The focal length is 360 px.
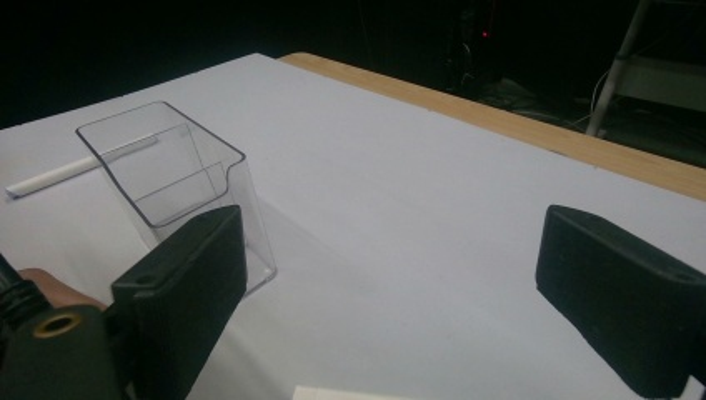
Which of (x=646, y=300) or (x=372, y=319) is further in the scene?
(x=372, y=319)

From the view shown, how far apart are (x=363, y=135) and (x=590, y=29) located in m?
1.689

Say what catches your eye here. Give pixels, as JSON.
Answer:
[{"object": "clear box", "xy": [167, 179]}]

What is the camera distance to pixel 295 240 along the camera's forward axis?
296mm

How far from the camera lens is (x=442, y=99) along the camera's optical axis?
1.771 ft

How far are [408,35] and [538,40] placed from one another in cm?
74.0

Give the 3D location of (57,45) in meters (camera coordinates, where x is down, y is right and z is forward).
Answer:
(-0.322, -0.619, 0.752)

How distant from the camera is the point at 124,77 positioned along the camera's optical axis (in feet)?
2.845

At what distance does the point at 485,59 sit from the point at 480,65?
4.9 cm

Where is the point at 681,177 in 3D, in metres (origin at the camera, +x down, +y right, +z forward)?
(-0.023, 0.333, 0.364)

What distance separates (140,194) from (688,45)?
207.4 cm

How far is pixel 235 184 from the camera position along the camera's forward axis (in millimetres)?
206

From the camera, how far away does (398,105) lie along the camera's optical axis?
0.486m

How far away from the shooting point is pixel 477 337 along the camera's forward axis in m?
0.221

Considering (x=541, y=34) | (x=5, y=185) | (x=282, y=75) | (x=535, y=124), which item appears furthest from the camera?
(x=541, y=34)

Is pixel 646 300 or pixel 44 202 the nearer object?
pixel 646 300

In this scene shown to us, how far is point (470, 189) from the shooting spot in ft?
1.106

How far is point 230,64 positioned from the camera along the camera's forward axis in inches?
25.82
